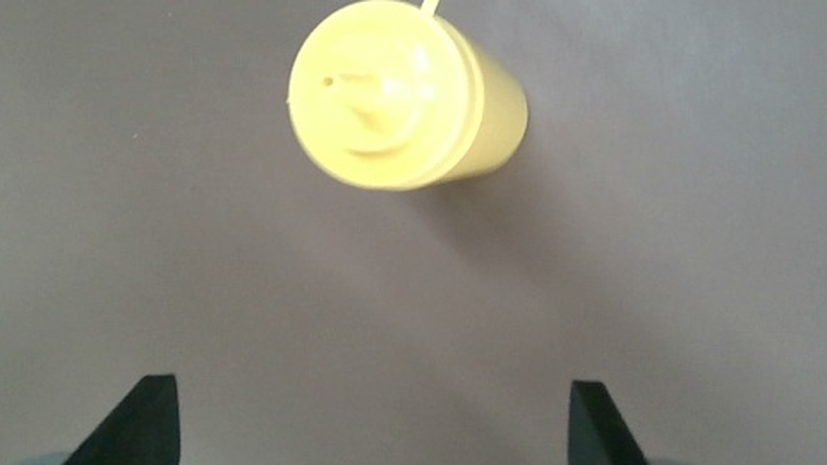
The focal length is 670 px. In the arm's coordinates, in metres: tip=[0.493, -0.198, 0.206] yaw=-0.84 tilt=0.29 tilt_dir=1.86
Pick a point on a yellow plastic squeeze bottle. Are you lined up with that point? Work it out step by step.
Yellow plastic squeeze bottle: at (398, 105)
Going straight down, the gripper lands at: (502, 262)
Offset right in the picture ≈ -0.006 m
Offset up in the picture ≈ 0.074 m
Picture right, in the arm's axes = (cos(yaw), sin(yaw)) = (cos(-0.84), sin(-0.84)) = (0.667, -0.745)
Picture up, in the arm's axes = (-sin(yaw), cos(yaw)) = (0.745, 0.667)
Move = offset right × picture right + offset up × picture up = -0.006 × (0.667, -0.745) + 0.074 × (0.745, 0.667) = (0.051, 0.054) m
Goal = tip + move = (0.493, -0.198) + (0.051, 0.054) = (0.544, -0.144) m
Distance to move = √(0.051² + 0.054²) = 0.074 m
Lined up (within 0.02 m)? 0.074 ≥ 0.02, so no
